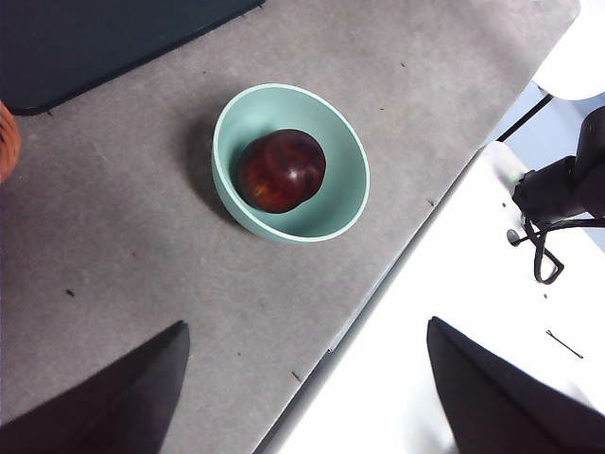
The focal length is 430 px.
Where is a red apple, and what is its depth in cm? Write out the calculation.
Position in the image: (282, 165)
Endpoints: (262, 136), (297, 205)
Span in the image = sqrt((297 - 262)**2 + (205 - 136)**2) = 77 px
Physical span ~ 5.5 cm
Distance from the camera = focal length * physical span / span in the image = 430 * 5.5 / 77 = 30.7 cm
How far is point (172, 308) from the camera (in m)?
0.285
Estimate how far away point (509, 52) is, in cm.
58.4
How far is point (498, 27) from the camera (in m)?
0.590
